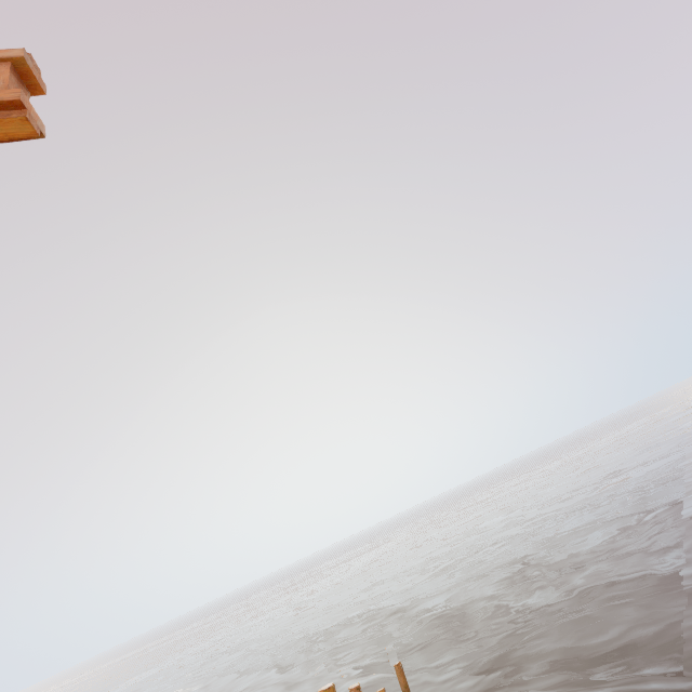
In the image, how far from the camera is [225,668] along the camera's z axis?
87.5 feet

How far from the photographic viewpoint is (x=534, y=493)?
44656mm

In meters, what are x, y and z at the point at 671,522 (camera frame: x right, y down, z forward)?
(13.71, 7.44, 14.55)

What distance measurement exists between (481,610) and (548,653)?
5885 mm

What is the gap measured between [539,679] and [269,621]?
43191 mm

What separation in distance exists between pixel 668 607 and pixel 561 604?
3638mm

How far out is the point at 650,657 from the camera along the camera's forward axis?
765cm

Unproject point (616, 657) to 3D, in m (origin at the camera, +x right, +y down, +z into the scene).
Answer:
(6.37, 7.33, 8.13)

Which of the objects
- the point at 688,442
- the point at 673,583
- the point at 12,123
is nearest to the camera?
the point at 12,123

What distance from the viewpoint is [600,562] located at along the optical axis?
13.9 m

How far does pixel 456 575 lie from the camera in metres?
22.2

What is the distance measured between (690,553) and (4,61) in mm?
18793

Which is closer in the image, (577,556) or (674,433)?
(577,556)

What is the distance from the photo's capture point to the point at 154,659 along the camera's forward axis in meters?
62.1

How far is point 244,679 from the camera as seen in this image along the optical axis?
2111cm

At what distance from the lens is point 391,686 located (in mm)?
11805

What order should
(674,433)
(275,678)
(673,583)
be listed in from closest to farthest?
(673,583), (275,678), (674,433)

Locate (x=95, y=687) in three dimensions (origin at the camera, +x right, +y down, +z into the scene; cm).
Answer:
(-4386, 5977, 6062)

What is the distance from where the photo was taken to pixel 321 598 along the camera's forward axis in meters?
40.1

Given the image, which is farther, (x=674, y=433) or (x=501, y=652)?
(x=674, y=433)

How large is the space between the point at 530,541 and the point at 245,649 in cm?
2657

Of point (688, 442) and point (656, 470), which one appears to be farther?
point (688, 442)

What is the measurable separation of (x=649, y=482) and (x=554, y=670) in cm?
2057
